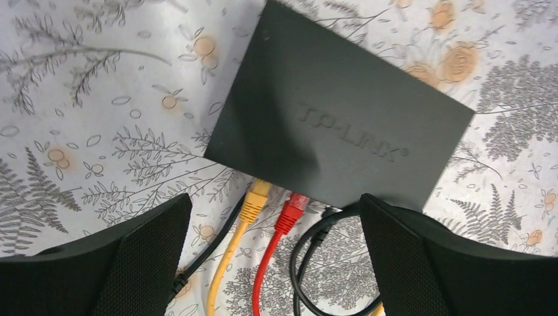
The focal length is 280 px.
Distance of the surface at 287,51 from the lens? No need to be exact. roughly 162 millimeters
Which lies at the greater depth: the surface at 450,168 or the surface at 331,99? the surface at 450,168
need distance the surface at 450,168 to the surface at 166,247
No need to be exact. roughly 234 millimeters
How far is the surface at 331,99 to the surface at 193,274? No need to be exact. roughly 168 millimeters
From the camera, how far is the surface at 166,247? No need to be exact. roughly 116 millimeters
